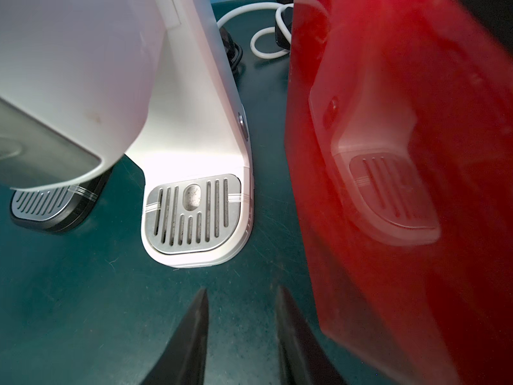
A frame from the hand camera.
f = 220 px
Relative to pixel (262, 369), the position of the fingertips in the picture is higher.
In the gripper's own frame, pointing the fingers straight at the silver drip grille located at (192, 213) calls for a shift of 4.5 centimeters left and 3.1 centimeters down.
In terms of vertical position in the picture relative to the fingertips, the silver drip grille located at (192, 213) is further up.
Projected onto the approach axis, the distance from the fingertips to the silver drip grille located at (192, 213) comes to 12.1 centimeters.
